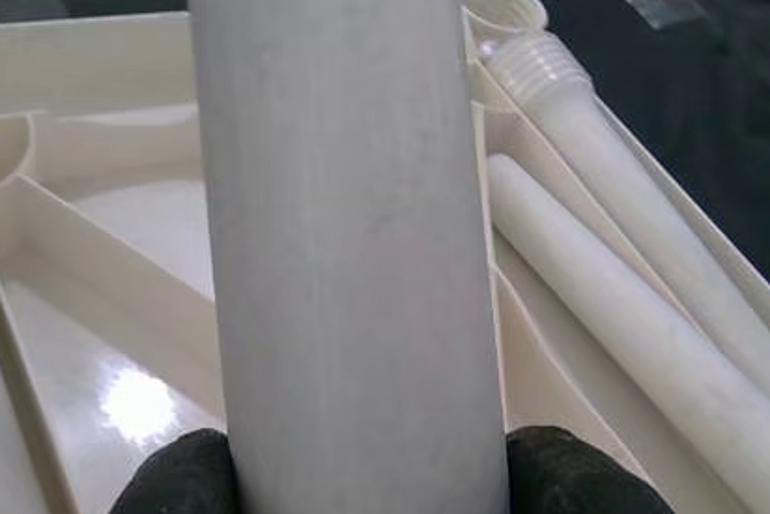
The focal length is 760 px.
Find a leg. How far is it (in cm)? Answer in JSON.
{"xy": [350, 384], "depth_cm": 7.9}
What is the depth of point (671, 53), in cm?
46.9
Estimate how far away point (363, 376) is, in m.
0.079
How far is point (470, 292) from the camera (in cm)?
8.5
